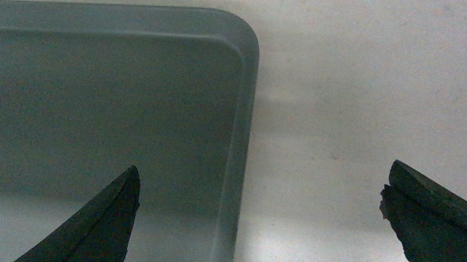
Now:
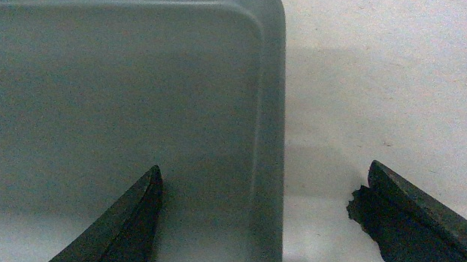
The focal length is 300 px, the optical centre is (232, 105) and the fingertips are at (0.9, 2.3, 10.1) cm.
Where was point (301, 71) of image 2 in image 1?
[272, 95]
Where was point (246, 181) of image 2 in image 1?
[218, 185]
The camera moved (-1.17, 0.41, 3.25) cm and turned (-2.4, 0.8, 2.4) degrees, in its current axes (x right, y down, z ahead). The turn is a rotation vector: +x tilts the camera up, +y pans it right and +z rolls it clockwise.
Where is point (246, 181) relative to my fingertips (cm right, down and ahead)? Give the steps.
In image 1: (218, 185)
Lens distortion: small
Without the rotation = (218, 185) rotated by (2.4, -0.8, -2.4) degrees = (217, 172)
Disparity in x = 217 - 246 = -29 px
Pixels from centre = 217 - 232 = -15 px
Depth = (focal length × move right - pixels from centre × move ahead) / disparity = (300 × (-1.17) - (-15) × 3.25) / (-29) = (-351 - (-48.75)) / (-29) = -302.25 / (-29) = 10.4 cm
Right of the camera = (x - centre x) × depth / focal length = (246 - 232) × 10.4 / 300 = 0.5 cm
Down from the camera = (y - centre y) × depth / focal length = (181 - 105) × 10.4 / 300 = 2.6 cm
Offset = (right, down, depth) - fingertips = (0.5, 2.6, 10.4) - (0.9, 2.3, 10.1) = (-0.4, 0.3, 0.3) cm
Between the fingers? yes
